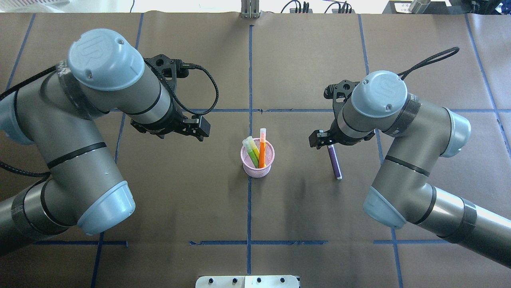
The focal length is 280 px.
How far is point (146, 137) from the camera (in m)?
0.862
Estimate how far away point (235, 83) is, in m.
0.931
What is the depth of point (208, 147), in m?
0.852
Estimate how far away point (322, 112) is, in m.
0.894
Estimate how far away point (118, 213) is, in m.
0.375
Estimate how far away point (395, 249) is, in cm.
75.8
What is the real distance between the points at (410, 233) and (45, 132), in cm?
84.3
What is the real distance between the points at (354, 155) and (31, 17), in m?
1.239
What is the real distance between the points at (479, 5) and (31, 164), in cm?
176.7
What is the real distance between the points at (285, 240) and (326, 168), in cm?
24.0
